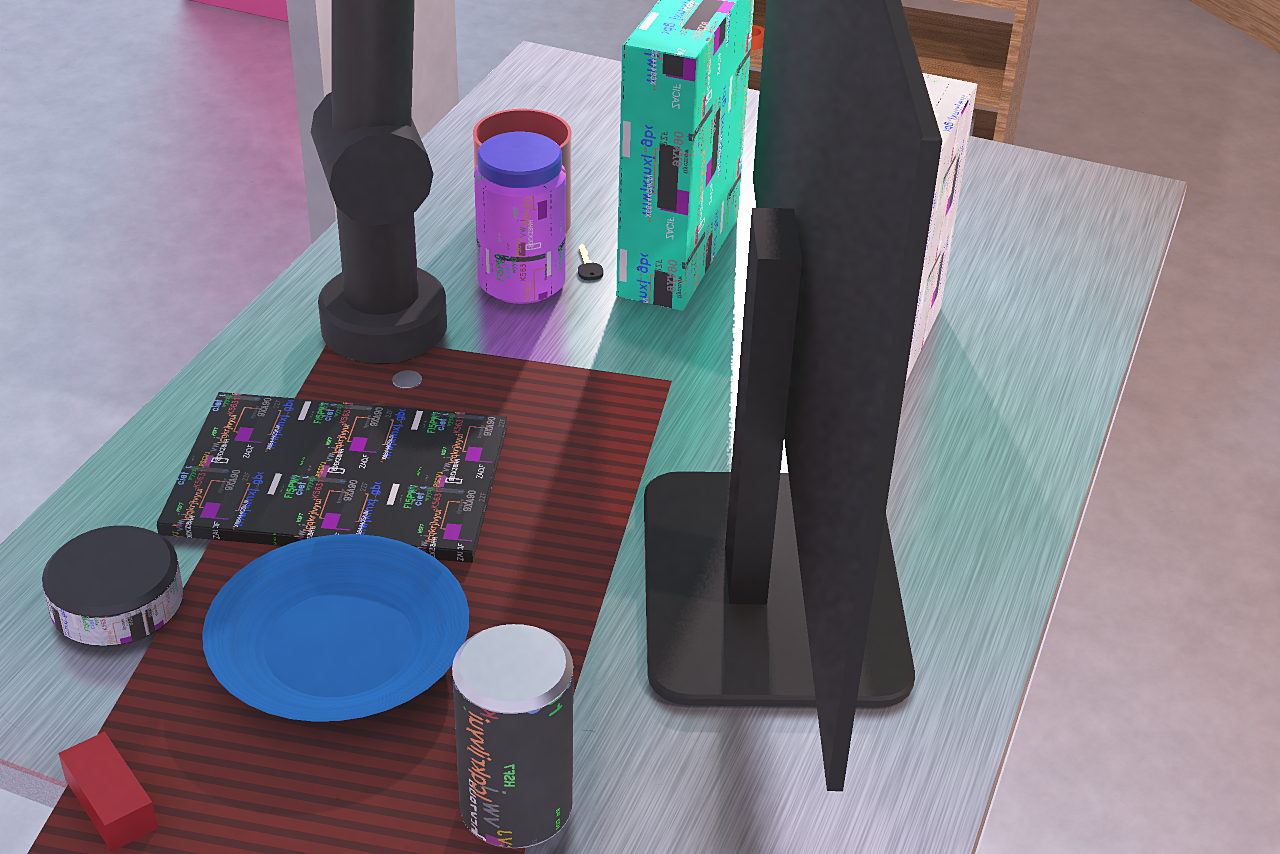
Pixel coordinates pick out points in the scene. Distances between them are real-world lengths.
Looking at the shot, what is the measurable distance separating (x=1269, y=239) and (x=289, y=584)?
8.515 feet

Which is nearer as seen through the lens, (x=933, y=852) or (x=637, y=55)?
(x=933, y=852)

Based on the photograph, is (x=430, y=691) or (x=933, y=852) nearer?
(x=933, y=852)

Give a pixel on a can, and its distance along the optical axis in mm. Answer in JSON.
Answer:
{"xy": [514, 734], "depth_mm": 947}

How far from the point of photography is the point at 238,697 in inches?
41.99

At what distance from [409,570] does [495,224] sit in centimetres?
34.3

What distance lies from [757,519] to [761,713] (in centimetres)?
12.1

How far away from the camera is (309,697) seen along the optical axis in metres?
1.090

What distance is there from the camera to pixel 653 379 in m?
1.366

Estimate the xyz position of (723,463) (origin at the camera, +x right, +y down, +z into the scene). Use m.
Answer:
(0.061, 0.027, 1.290)

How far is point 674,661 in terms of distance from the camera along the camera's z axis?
1.118 meters

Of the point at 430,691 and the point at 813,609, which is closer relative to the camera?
the point at 813,609

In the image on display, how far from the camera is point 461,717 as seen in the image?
3.147ft

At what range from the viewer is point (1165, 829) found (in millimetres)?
2198

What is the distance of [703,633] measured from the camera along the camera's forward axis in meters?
1.138

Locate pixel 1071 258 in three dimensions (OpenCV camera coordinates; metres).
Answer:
(0.372, -0.145, 1.520)

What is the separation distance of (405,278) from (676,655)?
40.4 cm

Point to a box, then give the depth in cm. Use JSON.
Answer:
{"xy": [680, 145], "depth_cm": 134.8}

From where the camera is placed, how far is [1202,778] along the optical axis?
7.428 ft
